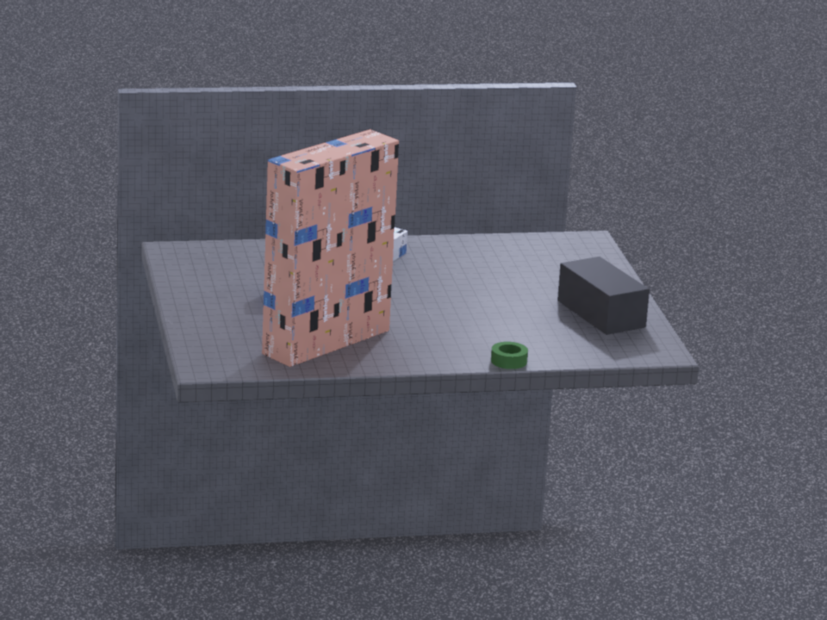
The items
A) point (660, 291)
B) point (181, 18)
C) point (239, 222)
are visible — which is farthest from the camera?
point (181, 18)

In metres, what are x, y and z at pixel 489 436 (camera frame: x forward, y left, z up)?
(4.695, -0.133, -0.220)

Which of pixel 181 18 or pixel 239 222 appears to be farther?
pixel 181 18

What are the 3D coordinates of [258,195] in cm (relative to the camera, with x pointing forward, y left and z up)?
(443.3, 25.6, 18.8)

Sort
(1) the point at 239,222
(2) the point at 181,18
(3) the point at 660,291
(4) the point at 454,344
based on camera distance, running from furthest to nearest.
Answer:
(2) the point at 181,18 → (3) the point at 660,291 → (1) the point at 239,222 → (4) the point at 454,344

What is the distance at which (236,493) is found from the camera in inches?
182.97

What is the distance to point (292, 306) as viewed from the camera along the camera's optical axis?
12.086 ft

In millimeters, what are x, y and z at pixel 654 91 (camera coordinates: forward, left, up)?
(7062, -631, 572)

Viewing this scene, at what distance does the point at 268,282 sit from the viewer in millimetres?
3706

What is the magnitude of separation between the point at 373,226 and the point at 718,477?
1.473 m

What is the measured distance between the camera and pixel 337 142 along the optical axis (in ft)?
12.188

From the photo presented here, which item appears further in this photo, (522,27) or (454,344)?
(522,27)

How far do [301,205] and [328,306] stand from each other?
177 mm

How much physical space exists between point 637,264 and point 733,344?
1.449 ft

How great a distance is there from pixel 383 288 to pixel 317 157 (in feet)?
0.822

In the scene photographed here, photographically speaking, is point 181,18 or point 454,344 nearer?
point 454,344

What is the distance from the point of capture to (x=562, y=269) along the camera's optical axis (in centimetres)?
395.2

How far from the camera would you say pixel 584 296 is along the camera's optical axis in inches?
153.98

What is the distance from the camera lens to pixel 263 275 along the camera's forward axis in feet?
13.164

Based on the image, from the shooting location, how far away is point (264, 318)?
12.244ft

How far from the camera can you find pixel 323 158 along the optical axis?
3653 millimetres

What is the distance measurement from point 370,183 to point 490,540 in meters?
1.194

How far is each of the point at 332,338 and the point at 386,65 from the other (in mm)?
3458
